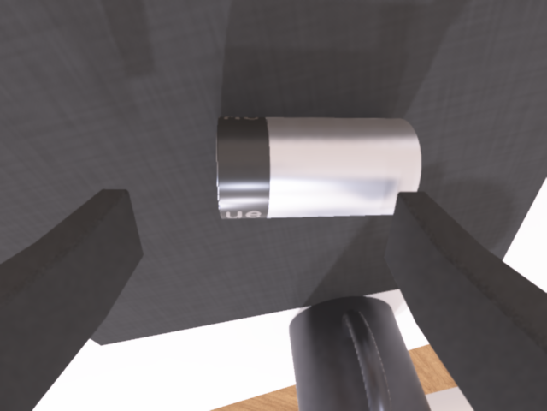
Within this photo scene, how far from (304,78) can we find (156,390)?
1.023ft

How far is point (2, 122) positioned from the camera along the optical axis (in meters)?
0.10

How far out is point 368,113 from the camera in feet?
0.38

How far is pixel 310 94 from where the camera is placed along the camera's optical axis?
10.9cm

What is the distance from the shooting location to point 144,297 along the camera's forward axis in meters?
0.19

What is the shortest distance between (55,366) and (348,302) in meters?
0.17

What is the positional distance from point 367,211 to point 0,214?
0.14m

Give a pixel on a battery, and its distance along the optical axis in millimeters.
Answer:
[314, 166], 93 millimeters

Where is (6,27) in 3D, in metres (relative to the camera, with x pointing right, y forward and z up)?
(-0.072, 0.087, 0.048)

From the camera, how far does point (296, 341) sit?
212 millimetres

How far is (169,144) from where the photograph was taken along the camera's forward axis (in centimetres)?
11.7

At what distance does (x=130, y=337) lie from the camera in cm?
21.9

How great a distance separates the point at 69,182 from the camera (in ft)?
0.41

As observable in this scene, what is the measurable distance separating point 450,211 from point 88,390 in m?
0.32

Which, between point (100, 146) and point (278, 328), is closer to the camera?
point (100, 146)

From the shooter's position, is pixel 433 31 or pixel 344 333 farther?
pixel 344 333

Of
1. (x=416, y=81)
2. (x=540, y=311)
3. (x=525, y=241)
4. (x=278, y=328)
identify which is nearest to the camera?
(x=540, y=311)

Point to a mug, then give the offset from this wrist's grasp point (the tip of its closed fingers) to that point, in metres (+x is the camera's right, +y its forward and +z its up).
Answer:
(338, 360), offset (0.040, 0.087, -0.082)

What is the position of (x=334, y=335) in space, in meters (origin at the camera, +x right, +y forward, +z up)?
(0.037, 0.193, -0.078)
